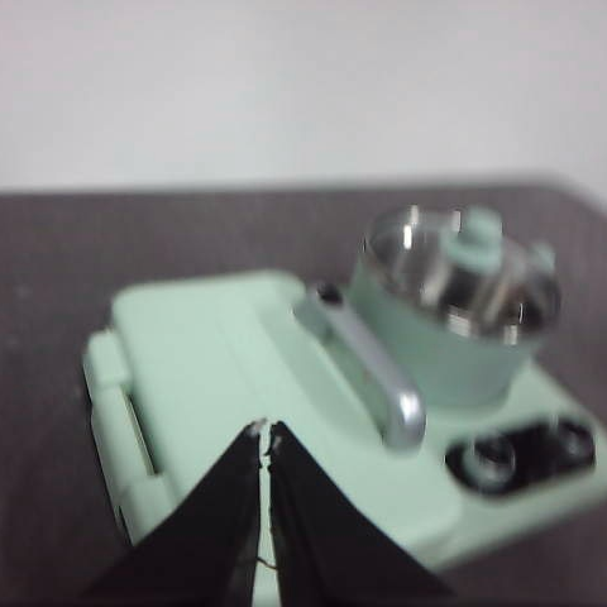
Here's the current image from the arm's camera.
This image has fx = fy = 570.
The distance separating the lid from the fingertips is 0.351 m.
